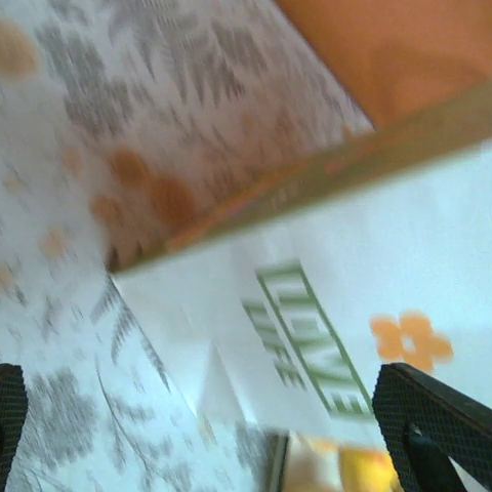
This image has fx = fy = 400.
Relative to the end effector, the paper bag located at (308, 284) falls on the right.
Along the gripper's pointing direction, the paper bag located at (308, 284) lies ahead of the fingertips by 5.8 centimeters.
